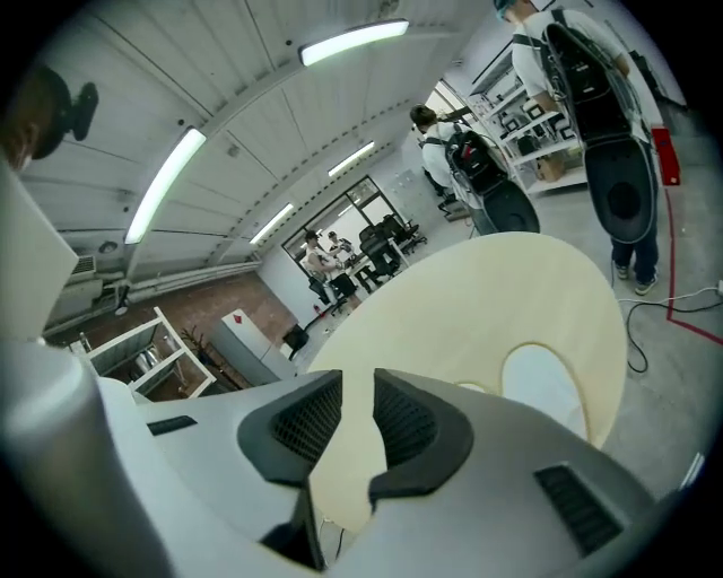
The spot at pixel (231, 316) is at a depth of 7.6 ft.
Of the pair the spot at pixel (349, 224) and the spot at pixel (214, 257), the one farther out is the spot at pixel (349, 224).
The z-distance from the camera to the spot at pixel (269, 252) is 15.4 ft.
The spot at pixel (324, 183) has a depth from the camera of 14.2 ft.
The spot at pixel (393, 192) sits 15.0 ft from the camera.
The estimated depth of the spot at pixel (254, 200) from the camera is 9.0 ft.
